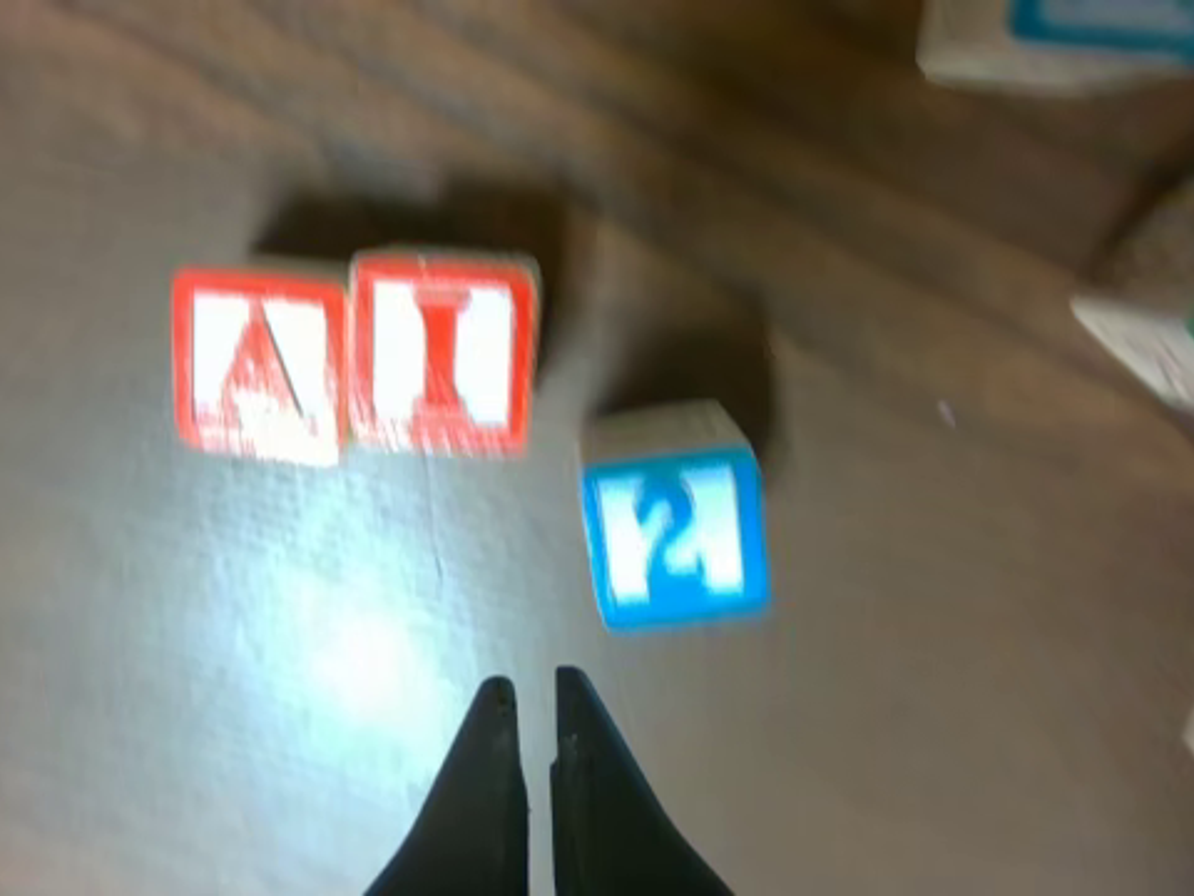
Operator: Determine whether the red-edged block at <444, 307> is narrower than 7 cm. Write 1 for yes and 0 for no.
Robot: 1
Operator: Where along the depth axis is the red-edged block at <444, 307>, counting from the camera? Tell me briefly.
Robot: Maybe 12.9 cm.
